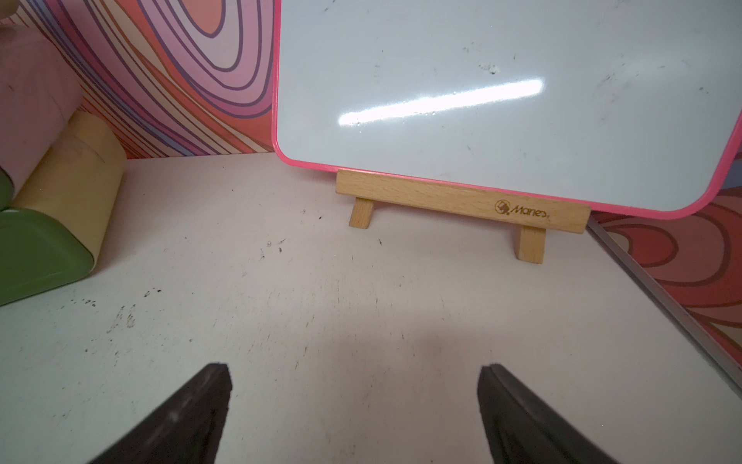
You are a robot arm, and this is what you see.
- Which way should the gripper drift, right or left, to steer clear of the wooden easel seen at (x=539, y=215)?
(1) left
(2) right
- (1)
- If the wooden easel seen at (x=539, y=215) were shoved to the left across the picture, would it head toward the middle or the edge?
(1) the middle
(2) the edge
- (1)
